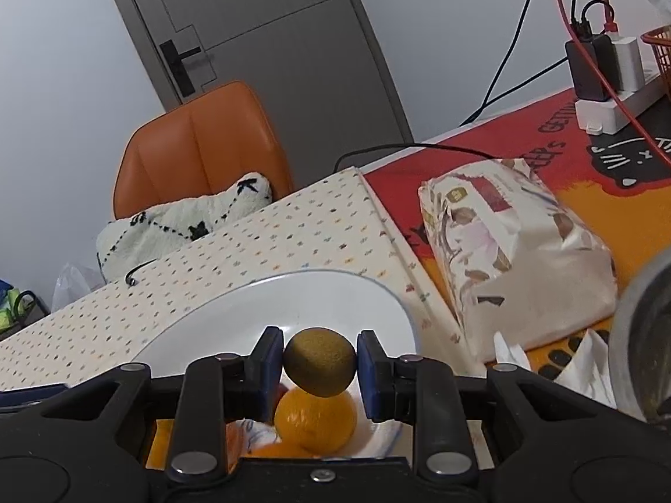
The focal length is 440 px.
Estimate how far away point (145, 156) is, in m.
0.98
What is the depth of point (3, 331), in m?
1.55
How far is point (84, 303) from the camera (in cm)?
53.7
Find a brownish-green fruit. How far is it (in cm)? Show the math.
Position in the image: (318, 355)
Endpoints: (303, 388), (338, 333)
Span in the image = sqrt((338 - 303)^2 + (388 - 333)^2) = 65 px
Real span: about 2.0 cm
Distance = focal length * real span / span in the image = 440 * 2.0 / 65 = 13.5 cm
